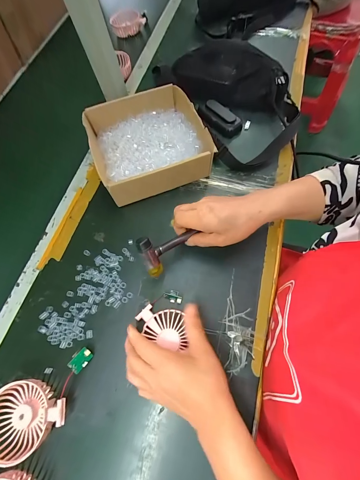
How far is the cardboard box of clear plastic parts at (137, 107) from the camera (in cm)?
44.6
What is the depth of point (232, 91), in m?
0.433
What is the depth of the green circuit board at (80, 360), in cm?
31.9
